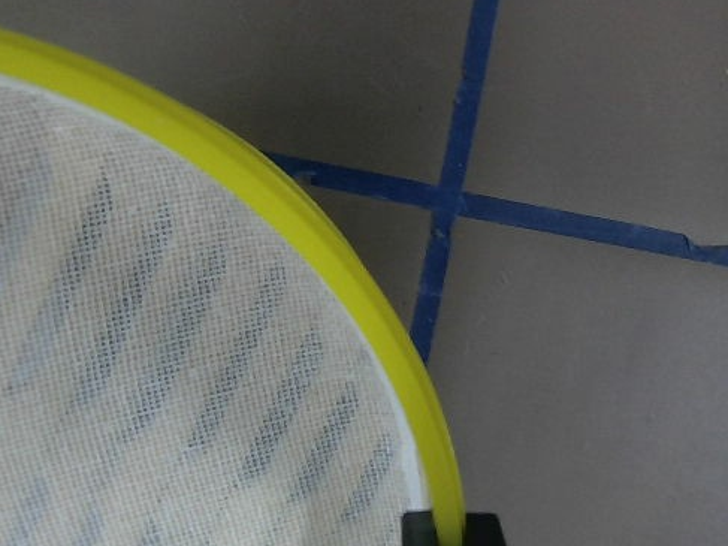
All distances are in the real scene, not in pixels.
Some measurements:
1. Compute the norm of the vector from point (233, 398) to point (531, 347).
15.9 centimeters.
2. How far does the camera sit from point (531, 347)?
29.1 centimeters.
3. Point (381, 177) vs point (233, 398): is the first one nearer the camera? Return a boolean.
False
